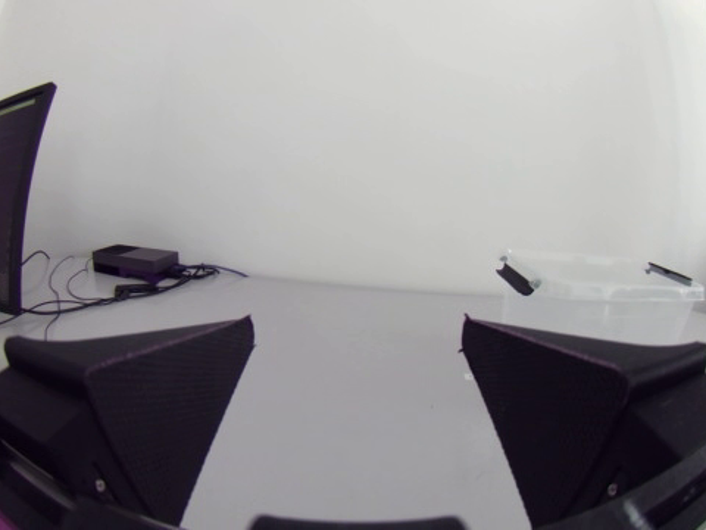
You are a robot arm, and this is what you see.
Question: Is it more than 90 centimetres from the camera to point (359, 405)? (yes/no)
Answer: No

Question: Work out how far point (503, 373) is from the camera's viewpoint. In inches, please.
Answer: 3.1

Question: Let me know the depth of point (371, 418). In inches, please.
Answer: 13.8

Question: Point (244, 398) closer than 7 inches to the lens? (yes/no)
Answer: No

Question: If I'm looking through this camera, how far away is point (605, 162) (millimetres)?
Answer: 684

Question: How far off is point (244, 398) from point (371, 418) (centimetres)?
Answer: 15.0

